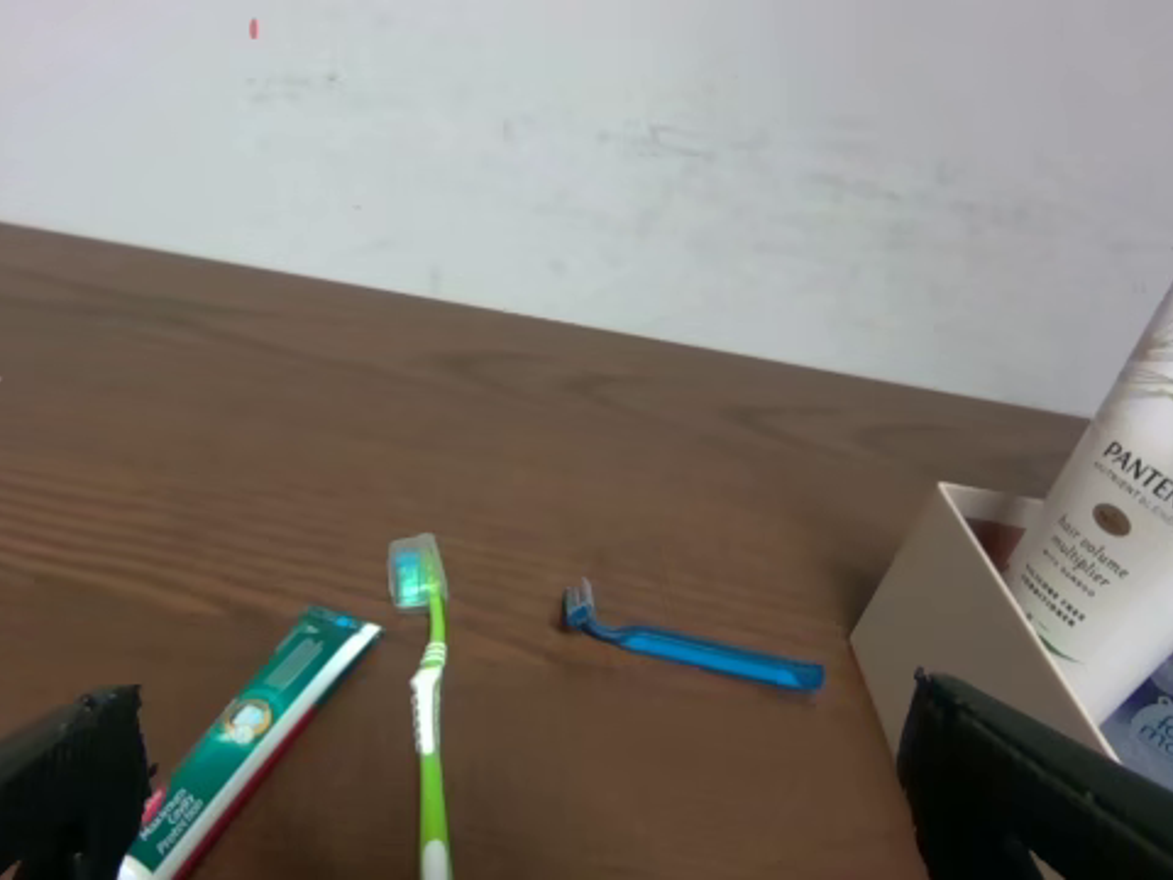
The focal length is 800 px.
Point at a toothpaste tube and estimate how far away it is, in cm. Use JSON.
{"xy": [218, 773], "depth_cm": 23.9}
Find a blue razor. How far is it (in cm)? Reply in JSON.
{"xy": [788, 673], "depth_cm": 32.9}
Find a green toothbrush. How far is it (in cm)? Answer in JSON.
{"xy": [419, 587], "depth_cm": 33.1}
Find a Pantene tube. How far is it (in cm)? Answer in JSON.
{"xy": [1157, 529], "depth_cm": 22.7}
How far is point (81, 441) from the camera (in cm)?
39.1
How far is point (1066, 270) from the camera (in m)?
0.577
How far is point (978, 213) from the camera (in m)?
0.559
